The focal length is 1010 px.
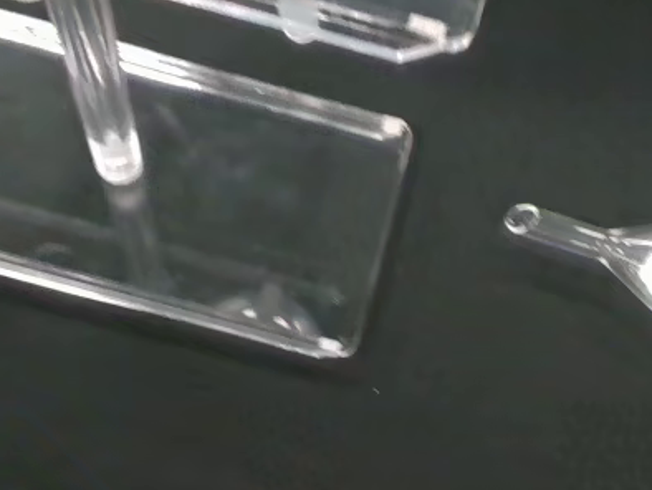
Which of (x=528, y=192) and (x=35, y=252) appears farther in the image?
(x=528, y=192)

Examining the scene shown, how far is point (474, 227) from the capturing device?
0.372 m

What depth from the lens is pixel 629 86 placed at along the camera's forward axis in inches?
15.73

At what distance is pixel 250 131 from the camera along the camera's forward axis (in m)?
0.377

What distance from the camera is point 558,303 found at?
1.194ft

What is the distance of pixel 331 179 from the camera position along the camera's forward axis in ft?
1.223

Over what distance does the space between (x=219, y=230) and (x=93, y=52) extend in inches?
3.58

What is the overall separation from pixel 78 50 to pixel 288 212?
105 millimetres

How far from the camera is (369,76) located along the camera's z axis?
0.391m

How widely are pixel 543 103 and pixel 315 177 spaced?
0.096 meters

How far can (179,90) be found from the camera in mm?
381

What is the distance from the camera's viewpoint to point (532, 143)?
1.269 ft

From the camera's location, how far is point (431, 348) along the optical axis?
35.4 cm

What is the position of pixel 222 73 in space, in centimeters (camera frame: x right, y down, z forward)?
(-3.9, -6.5, 38.5)

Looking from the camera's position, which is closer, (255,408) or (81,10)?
(81,10)

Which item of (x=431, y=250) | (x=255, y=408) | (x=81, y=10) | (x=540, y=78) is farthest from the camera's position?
(x=540, y=78)

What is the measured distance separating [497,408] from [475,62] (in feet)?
0.453

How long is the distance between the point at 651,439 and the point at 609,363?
0.029m

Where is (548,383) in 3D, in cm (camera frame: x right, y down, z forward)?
(7.8, 4.9, 35.3)

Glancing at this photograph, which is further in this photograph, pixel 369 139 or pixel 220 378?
pixel 369 139

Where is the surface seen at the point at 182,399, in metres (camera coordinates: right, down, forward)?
(-0.048, 0.052, 0.339)

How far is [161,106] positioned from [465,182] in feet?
0.383

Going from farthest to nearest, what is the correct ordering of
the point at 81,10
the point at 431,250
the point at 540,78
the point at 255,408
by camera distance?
the point at 540,78
the point at 431,250
the point at 255,408
the point at 81,10
